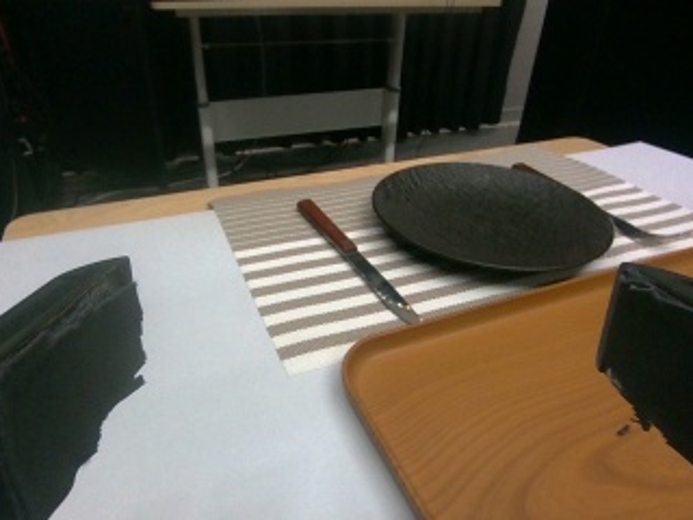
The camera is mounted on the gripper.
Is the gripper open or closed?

The gripper is open.

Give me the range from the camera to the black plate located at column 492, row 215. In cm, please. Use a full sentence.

The camera depth at the black plate located at column 492, row 215 is 45.1cm.

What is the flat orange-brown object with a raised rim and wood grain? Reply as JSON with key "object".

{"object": "tray"}

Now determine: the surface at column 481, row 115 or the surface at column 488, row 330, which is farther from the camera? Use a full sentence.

Of the surface at column 481, row 115 and the surface at column 488, row 330, the one with the larger depth is the surface at column 481, row 115.

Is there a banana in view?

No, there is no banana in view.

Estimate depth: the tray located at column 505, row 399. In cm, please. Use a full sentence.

The z-distance from the camera to the tray located at column 505, row 399 is 26.7cm.

